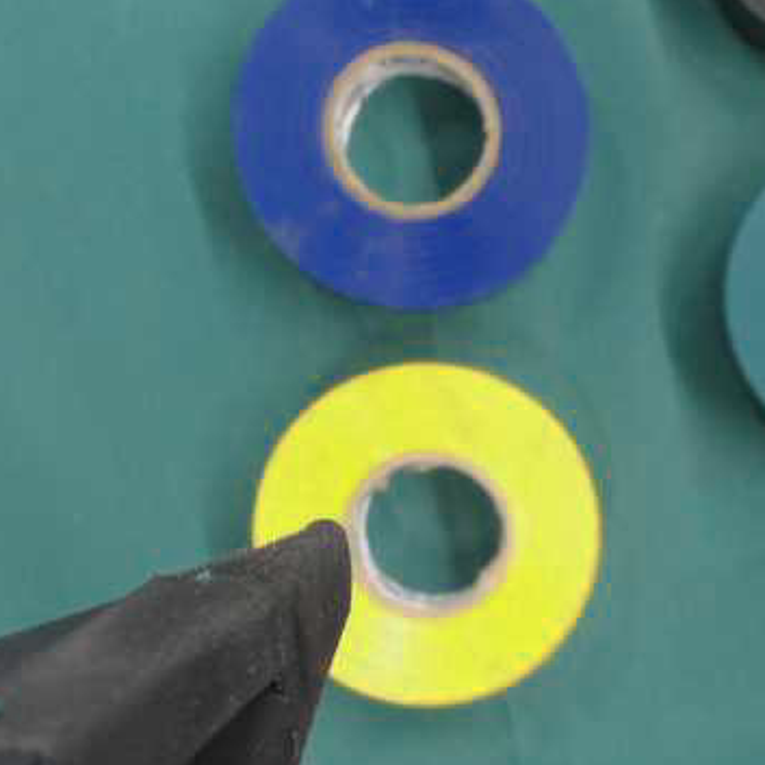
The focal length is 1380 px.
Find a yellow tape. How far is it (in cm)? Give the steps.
Pixel: (417, 649)
Endpoints: (350, 382), (523, 678)
Apparent size = sqrt((523 - 350)**2 + (678 - 382)**2) = 343 px
Physical size ~ 7.4 cm
Distance from the camera = focal length * physical size / apparent size = 1380 * 7.4 / 343 = 29.8 cm
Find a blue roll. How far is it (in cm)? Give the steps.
Pixel: (330, 48)
Endpoints: (237, 151), (586, 151)
Apparent size = 586 - 237 = 349 px
Physical size ~ 7.4 cm
Distance from the camera = focal length * physical size / apparent size = 1380 * 7.4 / 349 = 29.3 cm
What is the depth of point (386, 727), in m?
0.320
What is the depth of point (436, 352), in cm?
31.5
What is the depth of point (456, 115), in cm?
31.1
